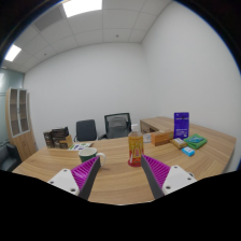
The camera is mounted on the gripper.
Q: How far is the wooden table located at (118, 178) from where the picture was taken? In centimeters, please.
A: 32cm
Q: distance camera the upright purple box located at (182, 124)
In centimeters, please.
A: 56cm
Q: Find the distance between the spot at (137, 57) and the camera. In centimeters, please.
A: 175cm
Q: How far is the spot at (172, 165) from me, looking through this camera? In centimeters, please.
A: 34cm
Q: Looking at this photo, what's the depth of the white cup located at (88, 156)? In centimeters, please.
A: 35cm
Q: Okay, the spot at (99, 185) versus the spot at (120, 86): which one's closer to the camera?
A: The spot at (99, 185)
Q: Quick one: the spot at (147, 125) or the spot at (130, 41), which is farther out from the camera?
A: The spot at (130, 41)
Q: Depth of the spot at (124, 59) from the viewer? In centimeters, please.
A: 172cm
